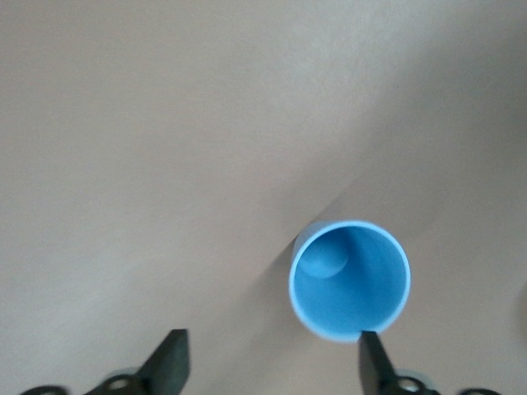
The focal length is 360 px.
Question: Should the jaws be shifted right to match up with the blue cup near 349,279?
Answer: yes

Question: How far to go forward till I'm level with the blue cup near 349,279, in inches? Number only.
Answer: 6.1

